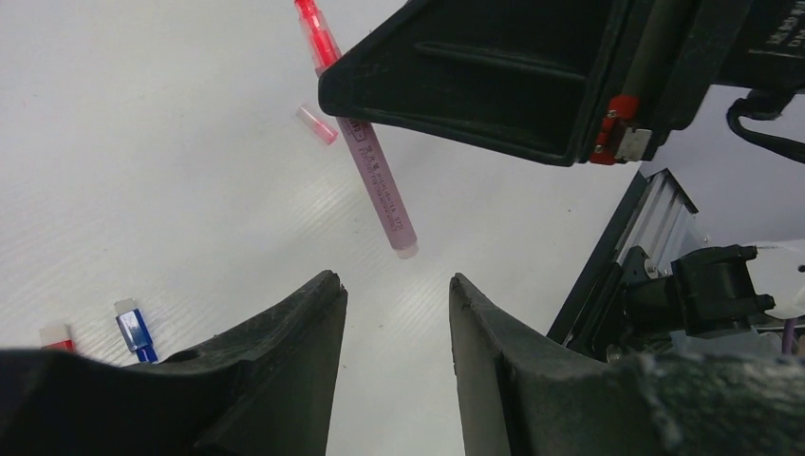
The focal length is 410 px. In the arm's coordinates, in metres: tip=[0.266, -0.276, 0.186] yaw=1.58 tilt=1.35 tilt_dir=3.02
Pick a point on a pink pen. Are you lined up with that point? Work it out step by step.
Pink pen: pixel (359, 132)
Going straight down, the gripper lands at: (279, 344)
Offset right in the image: about -0.024 m (measured parallel to the ground, though from here the point appears right of the landing spot)
Offset up in the image: about 0.045 m
Image right, in the arm's axes = (cos(yaw), sin(yaw)) = (cos(1.58), sin(1.58)) = (-0.009, 1.000)
Image up, in the arm's axes = (-sin(yaw), cos(yaw)) = (-1.000, -0.009)
Move = offset right * image right + offset up * image up = -0.024 * (-0.009, 1.000) + 0.045 * (-1.000, -0.009) = (-0.045, -0.024) m
Goal = tip + move = (0.266, -0.276) + (-0.045, -0.024) = (0.221, -0.300) m
Distance to move = sqrt((-0.045)^2 + (-0.024)^2) = 0.051 m
Lined up (within 0.02 m)? 0.051 >= 0.02, so no
